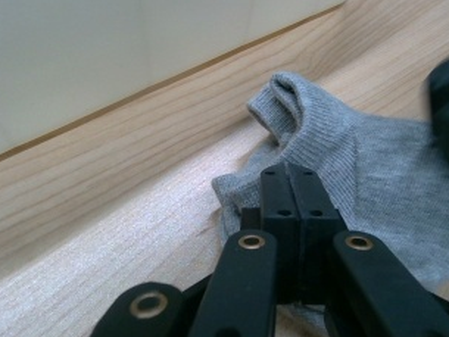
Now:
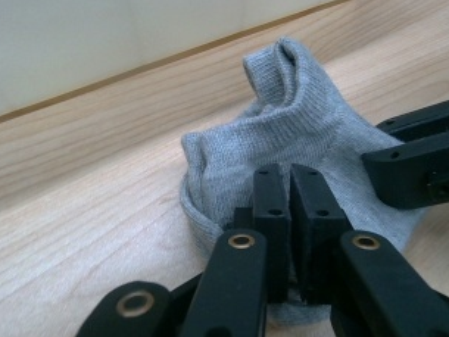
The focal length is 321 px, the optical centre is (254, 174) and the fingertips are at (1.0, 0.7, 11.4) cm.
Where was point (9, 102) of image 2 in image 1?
[11, 138]
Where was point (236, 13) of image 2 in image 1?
[239, 28]
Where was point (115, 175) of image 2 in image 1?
[144, 211]
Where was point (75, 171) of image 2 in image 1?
[99, 210]
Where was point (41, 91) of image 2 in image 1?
[46, 124]
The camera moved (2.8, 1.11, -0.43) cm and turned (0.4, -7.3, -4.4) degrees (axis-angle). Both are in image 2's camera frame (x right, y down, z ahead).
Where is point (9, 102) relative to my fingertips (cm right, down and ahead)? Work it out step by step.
Same point in image 1: (11, 138)
Lens distortion: small
Without the rotation = (11, 138) rotated by (-0.4, 7.3, 4.4) degrees = (73, 128)
Shift in x = 73 - 9 = 64 px
Pixels from centre = 73 - 254 = -181 px
Depth = (focal length × move right - pixels from centre × move ahead) / shift = (321 × 2.8 - (-181) × (-0.43)) / 64 = (898.8 - 77.83) / 64 = 820.97 / 64 = 12.8 cm
Right of the camera = (x - centre x) × depth / focal length = (9 - 254) × 12.8 / 321 = -9.8 cm
Down from the camera = (y - centre y) × depth / focal length = (102 - 174) × 12.8 / 321 = -2.9 cm
Offset = (right, down, depth) - fingertips = (-9.8, -2.9, 12.8) - (1.0, 0.7, 11.4) = (-10.8, -3.6, 1.4) cm
Between the fingers? no
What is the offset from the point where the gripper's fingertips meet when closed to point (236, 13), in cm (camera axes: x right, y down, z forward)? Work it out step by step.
Same point in image 1: (239, 28)
Lens distortion: small
Without the rotation = (239, 28) rotated by (-0.4, 7.3, 4.4) degrees = (291, 31)
Shift in x = 291 - 236 = 55 px
Pixels from centre = 291 - 254 = 37 px
Depth = (focal length × move right - pixels from centre × move ahead) / shift = (321 × 2.8 - 37 × (-0.43)) / 55 = (898.8 - (-15.91)) / 55 = 914.71 / 55 = 16.6 cm
Right of the camera = (x - centre x) × depth / focal length = (236 - 254) × 16.6 / 321 = -0.9 cm
Down from the camera = (y - centre y) × depth / focal length = (13 - 174) × 16.6 / 321 = -8.3 cm
Offset = (right, down, depth) - fingertips = (-0.9, -8.3, 16.6) - (1.0, 0.7, 11.4) = (-1.9, -9.0, 5.2) cm
Between the fingers? no
